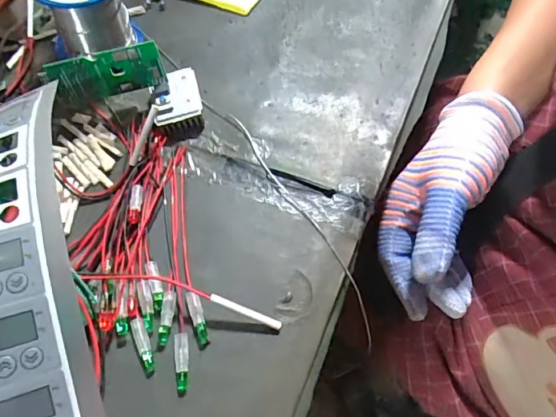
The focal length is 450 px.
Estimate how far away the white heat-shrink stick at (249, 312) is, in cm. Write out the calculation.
Edge pixels: (209, 295), (281, 327)
Actual span ≈ 4.2 cm
Span in pixels = √((281 - 209)² + (327 - 295)²) = 79 px
Depth = focal length × actual span / span in pixels = 450 × 4.2 / 79 = 23.9 cm
